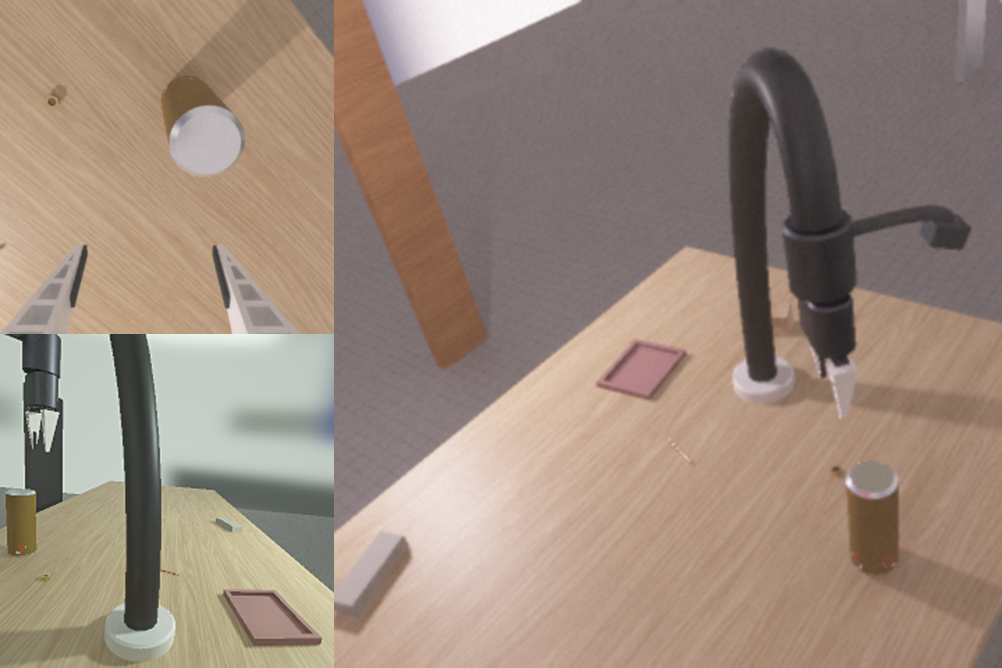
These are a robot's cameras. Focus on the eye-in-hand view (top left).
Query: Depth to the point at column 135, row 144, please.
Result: about 15.3 inches
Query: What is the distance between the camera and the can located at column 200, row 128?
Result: about 9.7 inches
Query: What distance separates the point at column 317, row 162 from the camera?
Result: about 16.2 inches
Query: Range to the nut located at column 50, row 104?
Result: about 14.2 inches
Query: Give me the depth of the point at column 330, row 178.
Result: about 16.5 inches
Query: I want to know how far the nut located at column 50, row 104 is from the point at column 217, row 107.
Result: about 7.7 inches
